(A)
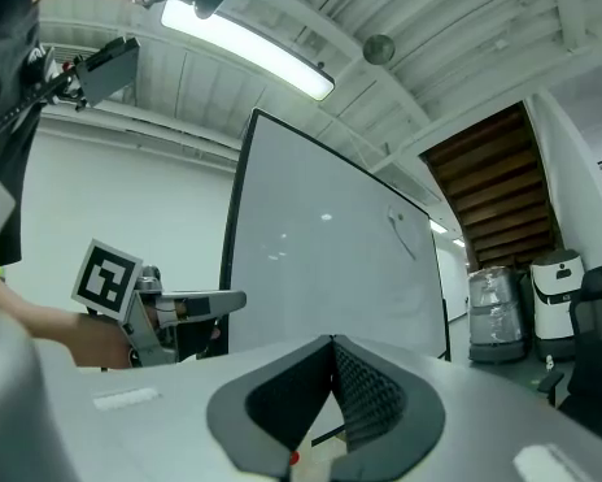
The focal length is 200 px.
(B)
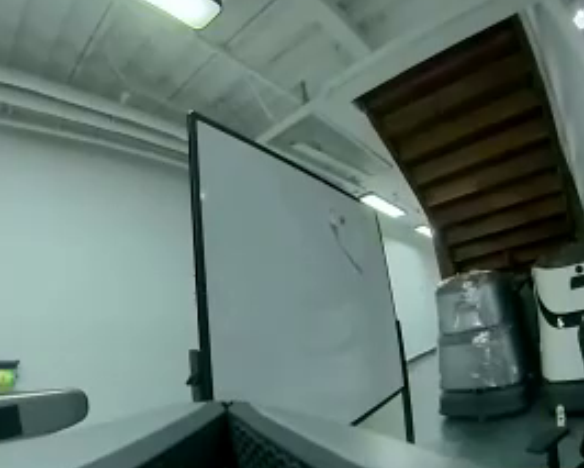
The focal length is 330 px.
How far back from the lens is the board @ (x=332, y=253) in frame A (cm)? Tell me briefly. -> It's about 55 centimeters away.
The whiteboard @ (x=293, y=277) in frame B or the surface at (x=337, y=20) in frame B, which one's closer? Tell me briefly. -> That would be the whiteboard @ (x=293, y=277) in frame B.
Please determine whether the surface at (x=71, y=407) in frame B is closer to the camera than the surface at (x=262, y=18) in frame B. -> Yes.
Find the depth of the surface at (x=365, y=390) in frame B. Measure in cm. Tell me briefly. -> Approximately 112 centimeters.
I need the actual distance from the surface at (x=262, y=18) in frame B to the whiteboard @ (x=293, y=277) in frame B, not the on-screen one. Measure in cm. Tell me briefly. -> approx 165 centimeters
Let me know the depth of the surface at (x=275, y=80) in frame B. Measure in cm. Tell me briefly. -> Close to 232 centimeters.
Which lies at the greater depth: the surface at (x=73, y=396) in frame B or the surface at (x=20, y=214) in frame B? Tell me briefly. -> The surface at (x=20, y=214) in frame B.
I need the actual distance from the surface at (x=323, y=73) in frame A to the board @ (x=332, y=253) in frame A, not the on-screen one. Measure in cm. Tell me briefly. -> It's about 126 centimeters.
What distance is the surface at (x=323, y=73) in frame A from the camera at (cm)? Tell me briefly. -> About 107 centimeters from the camera.
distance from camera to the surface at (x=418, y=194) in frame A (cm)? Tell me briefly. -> The surface at (x=418, y=194) in frame A sits about 265 centimeters away.
